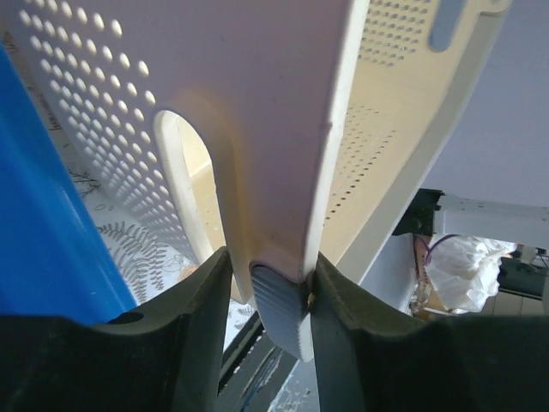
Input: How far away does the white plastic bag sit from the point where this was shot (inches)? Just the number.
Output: 38.8
